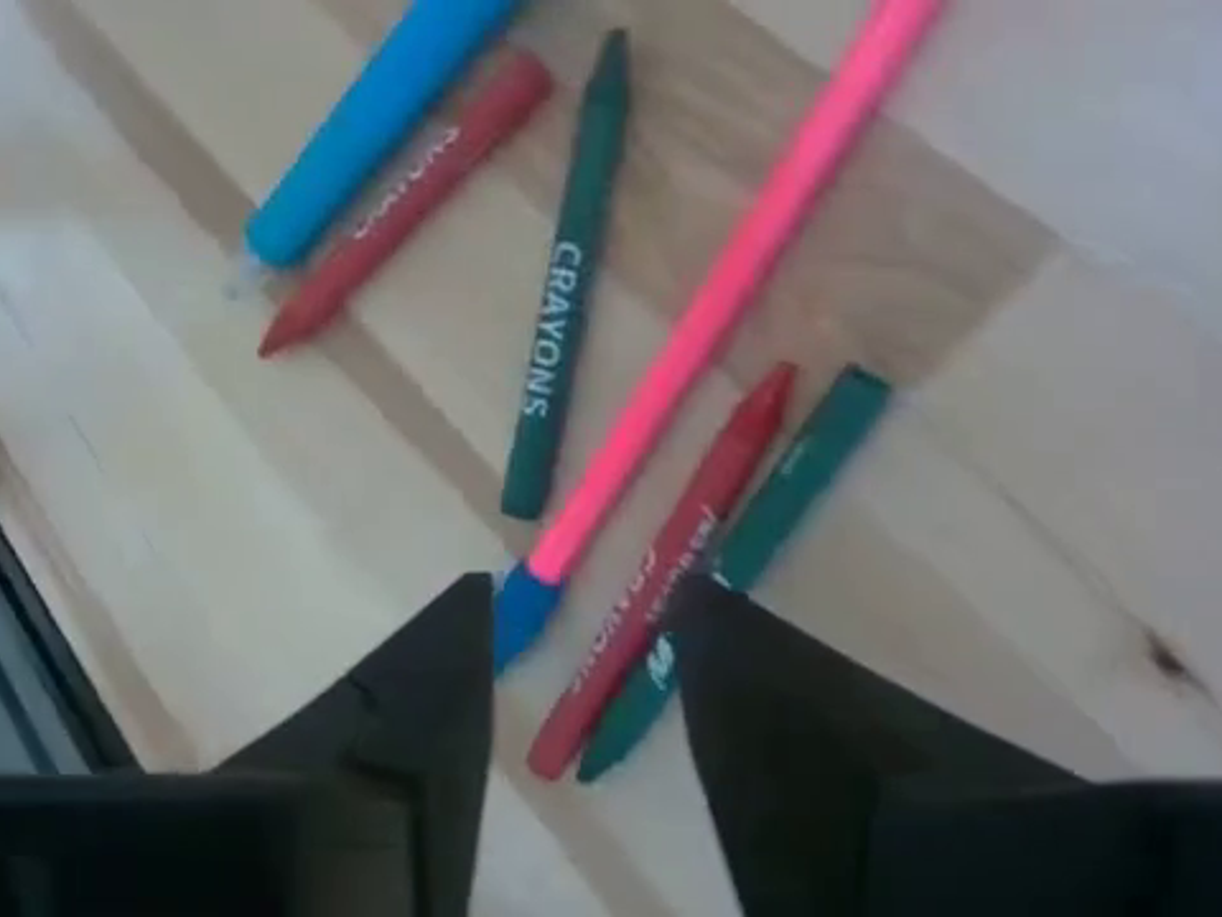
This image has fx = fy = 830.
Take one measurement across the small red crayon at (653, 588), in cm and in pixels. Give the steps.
Real size ≈ 8.8 cm
Edges: (540, 773), (791, 365)
Apparent size = sqrt((791 - 540)^2 + (773 - 365)^2) = 479 px
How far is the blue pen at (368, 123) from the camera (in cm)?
16.1
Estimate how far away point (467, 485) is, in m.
0.168
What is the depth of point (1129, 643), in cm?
11.3
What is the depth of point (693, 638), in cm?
9.6
